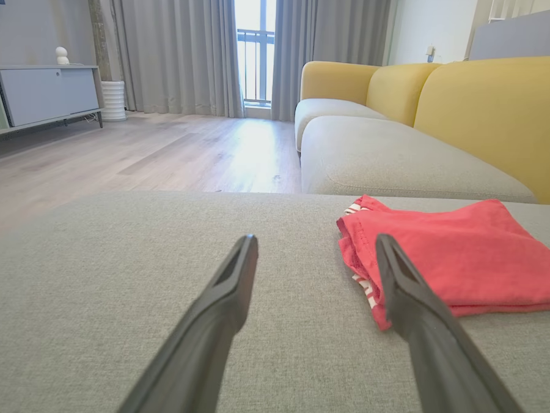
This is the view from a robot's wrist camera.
Looking at this photo, what's the depth of the spot at pixel 139,76?
369.2 centimetres
Is the distance from the camera to the spot at pixel 363,308 smaller than the distance from the camera to the spot at pixel 7,141? True or false?
true
closer one? the spot at pixel 479,331 / the spot at pixel 417,136
the spot at pixel 479,331
Tell me which of the spot at pixel 120,7 and the spot at pixel 280,194 is more distant from the lens.
the spot at pixel 120,7
